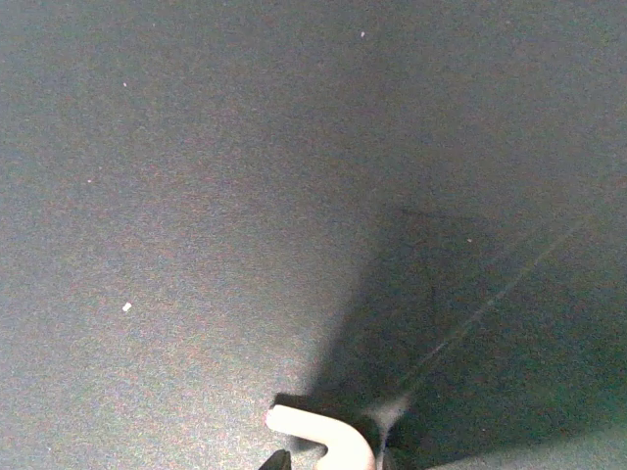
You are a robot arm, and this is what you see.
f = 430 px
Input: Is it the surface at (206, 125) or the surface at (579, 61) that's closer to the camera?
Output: The surface at (579, 61)
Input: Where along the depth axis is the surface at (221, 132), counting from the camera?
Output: 104 millimeters
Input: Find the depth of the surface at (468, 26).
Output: 87 millimeters
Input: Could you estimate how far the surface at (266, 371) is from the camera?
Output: 113 millimeters
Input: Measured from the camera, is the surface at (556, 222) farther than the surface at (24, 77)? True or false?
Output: False
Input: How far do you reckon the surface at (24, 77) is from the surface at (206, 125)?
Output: 54 millimeters
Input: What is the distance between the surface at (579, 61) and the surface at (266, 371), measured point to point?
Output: 102 millimeters
